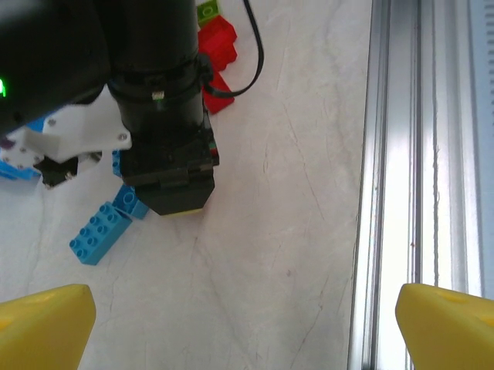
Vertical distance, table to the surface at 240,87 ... 0.0 centimeters
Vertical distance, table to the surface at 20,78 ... 21.3 centimeters
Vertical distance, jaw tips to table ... 18.2 centimeters
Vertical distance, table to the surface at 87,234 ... 2.0 centimeters
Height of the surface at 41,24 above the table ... 21.9 centimeters
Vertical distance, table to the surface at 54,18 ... 21.7 centimeters
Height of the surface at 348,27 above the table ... 0.0 centimeters
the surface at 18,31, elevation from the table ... 22.2 centimeters
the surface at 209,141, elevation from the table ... 10.2 centimeters
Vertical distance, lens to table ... 27.7 centimeters
